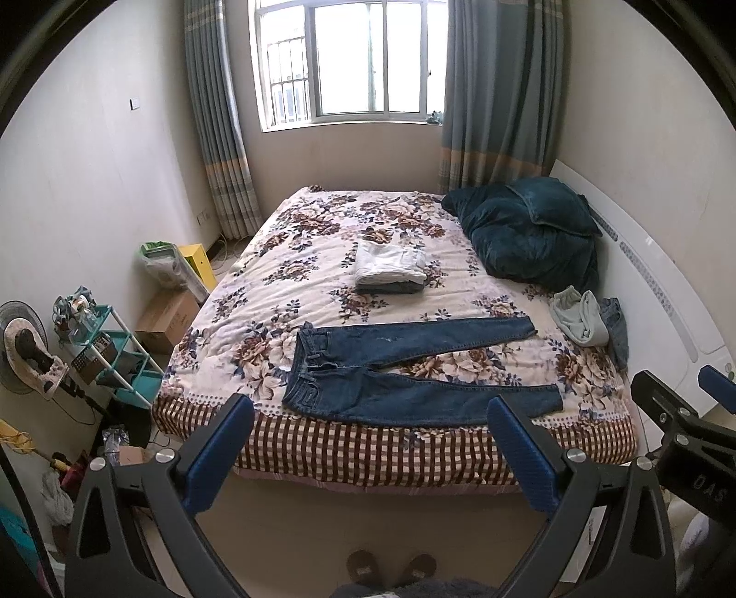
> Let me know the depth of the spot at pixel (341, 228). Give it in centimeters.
146.3 cm
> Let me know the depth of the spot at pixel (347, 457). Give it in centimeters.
65.7 cm
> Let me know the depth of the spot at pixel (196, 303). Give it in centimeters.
161.4 cm
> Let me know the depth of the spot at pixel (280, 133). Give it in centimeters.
172.1 cm
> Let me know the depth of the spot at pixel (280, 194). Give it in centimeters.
209.0 cm
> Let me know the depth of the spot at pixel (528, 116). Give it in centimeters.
133.6 cm
